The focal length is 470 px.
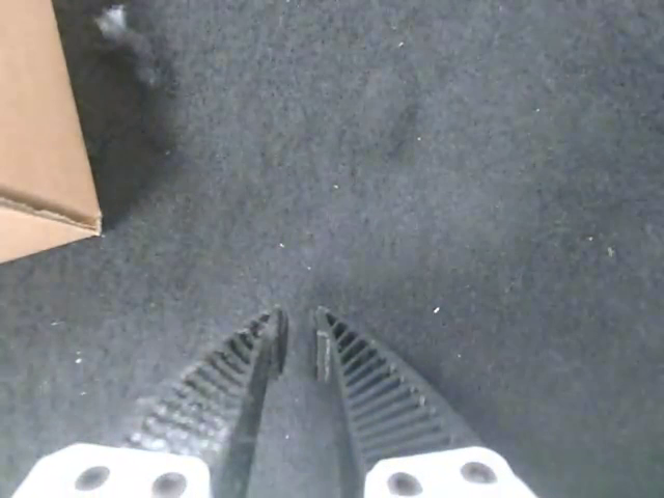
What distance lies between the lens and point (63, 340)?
0.156 metres

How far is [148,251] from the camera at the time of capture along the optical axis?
156mm

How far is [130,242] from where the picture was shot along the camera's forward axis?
157mm

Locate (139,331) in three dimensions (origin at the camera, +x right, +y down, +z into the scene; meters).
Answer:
(-0.061, 0.029, 0.154)

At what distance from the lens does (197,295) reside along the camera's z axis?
0.504ft

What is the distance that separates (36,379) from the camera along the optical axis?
0.156m

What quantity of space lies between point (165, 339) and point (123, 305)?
18mm

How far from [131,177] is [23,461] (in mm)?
99

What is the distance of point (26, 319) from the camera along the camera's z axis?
0.519 feet

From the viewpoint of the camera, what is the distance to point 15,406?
0.155 meters

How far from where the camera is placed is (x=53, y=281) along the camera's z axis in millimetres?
159

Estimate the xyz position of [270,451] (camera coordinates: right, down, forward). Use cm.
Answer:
(-1.7, 6.5, 14.6)

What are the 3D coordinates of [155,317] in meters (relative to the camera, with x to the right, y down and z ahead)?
(-0.056, 0.025, 0.154)

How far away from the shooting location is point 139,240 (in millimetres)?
157
